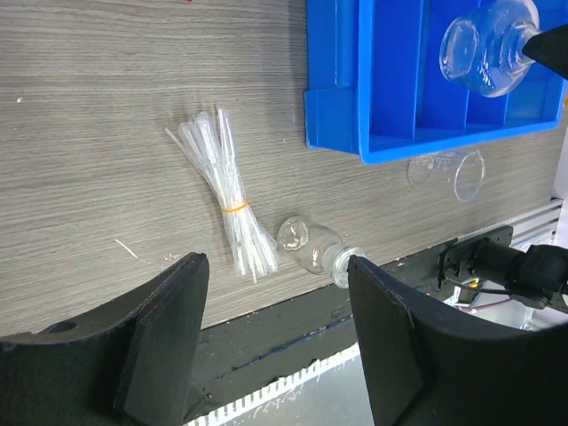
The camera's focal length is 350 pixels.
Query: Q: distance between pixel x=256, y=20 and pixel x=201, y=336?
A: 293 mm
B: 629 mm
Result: A
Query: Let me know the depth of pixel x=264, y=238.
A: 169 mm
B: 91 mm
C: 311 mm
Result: C
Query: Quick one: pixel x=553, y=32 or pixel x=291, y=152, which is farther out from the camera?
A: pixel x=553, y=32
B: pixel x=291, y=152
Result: B
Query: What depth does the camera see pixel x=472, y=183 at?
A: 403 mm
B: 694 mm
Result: A
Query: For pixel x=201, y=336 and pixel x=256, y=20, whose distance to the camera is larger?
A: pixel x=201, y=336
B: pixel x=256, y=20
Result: A
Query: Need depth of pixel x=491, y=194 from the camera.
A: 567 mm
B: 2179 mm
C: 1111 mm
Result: A
